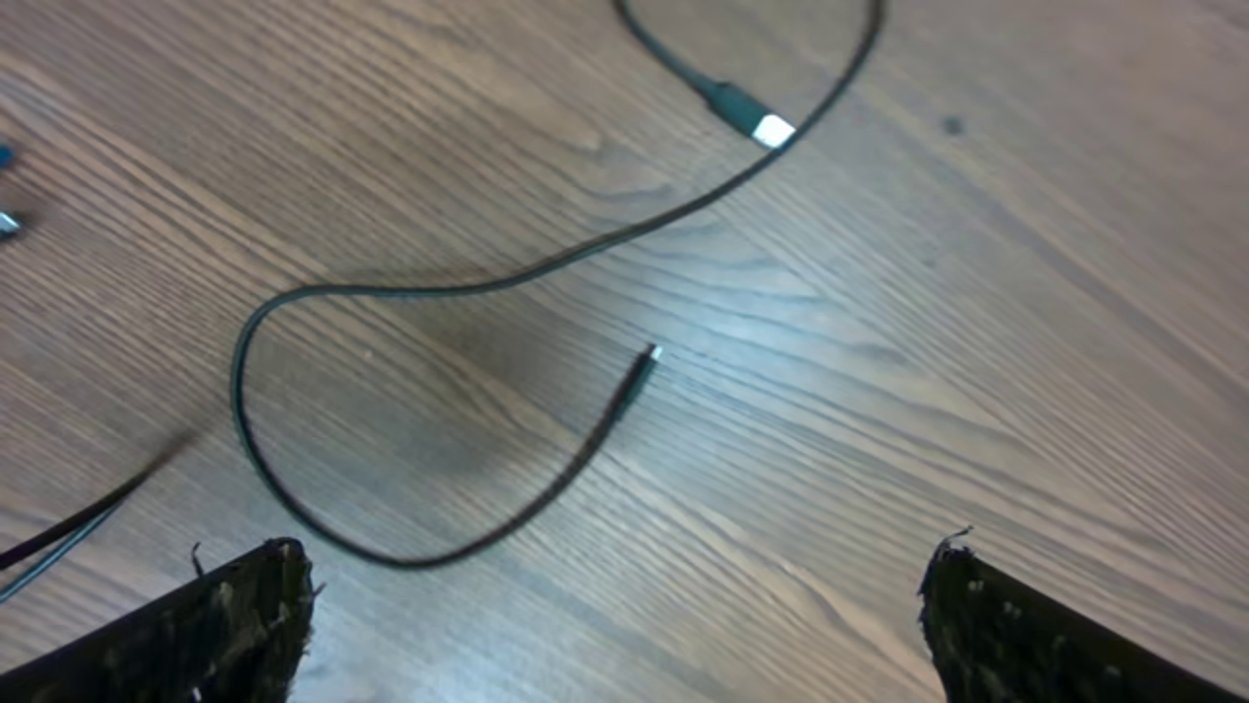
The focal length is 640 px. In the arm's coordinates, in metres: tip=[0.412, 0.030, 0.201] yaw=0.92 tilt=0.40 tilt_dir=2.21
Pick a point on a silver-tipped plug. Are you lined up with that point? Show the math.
Silver-tipped plug: pixel (769, 131)
Spot straight below the gripper: (571, 392)
Gap right in the image ≈ 0.092 m
Gap up in the image ≈ 0.124 m
Image right, in the arm's axes = (cos(yaw), sin(yaw)) = (cos(0.92), sin(0.92)) = (0.606, 0.796)
Image up, in the arm's axes = (-sin(yaw), cos(yaw)) = (-0.796, 0.606)
Move = gap right × image right + gap up × image up = 0.092 × (0.606, 0.796) + 0.124 × (-0.796, 0.606) = (-0.043, 0.148) m
New position = tip + move = (0.412, 0.030) + (-0.043, 0.148) = (0.369, 0.178) m
Length of the move = √((-0.043)² + 0.148²) = 0.154 m
Lined up (within 0.02 m)? 0.154 ≥ 0.02, so no
